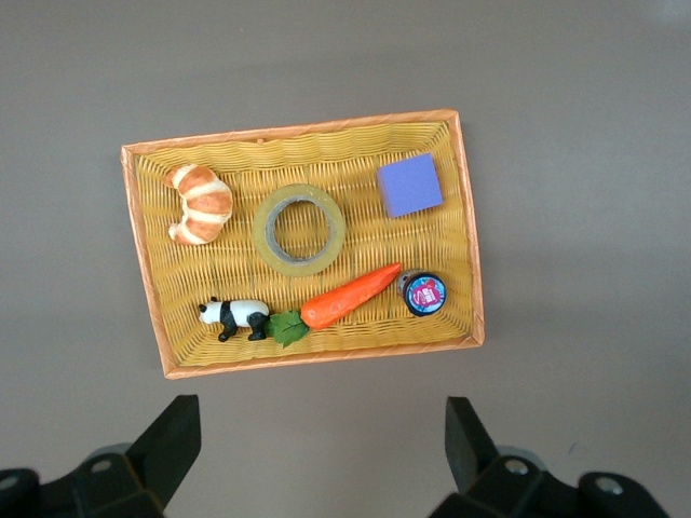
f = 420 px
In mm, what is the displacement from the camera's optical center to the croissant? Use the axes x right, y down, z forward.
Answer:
(-168, -79, 496)
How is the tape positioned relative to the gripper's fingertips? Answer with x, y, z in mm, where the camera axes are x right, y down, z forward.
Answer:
(-62, -61, 340)
